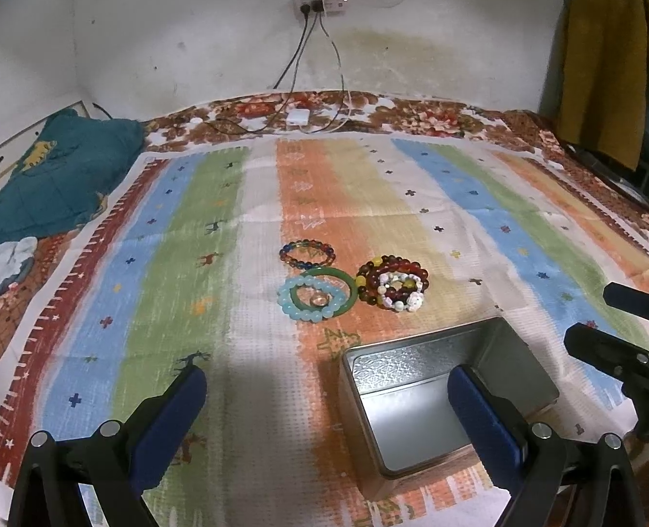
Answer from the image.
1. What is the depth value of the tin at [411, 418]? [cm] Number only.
21
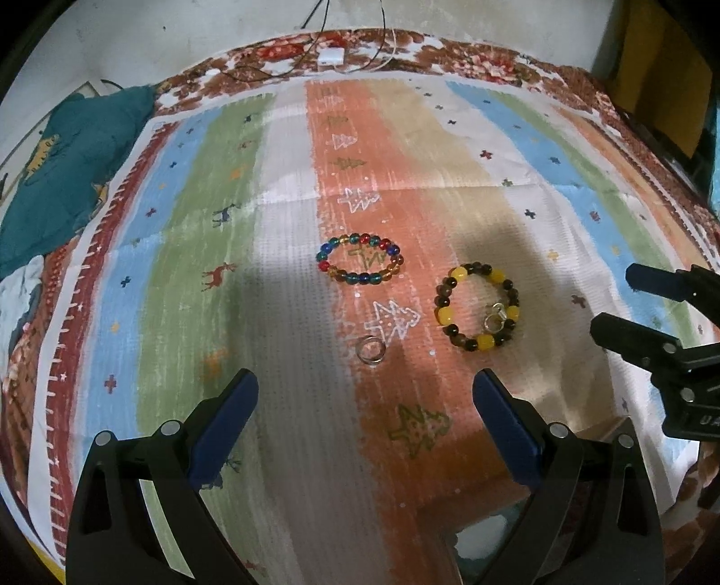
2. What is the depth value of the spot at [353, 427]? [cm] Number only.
17
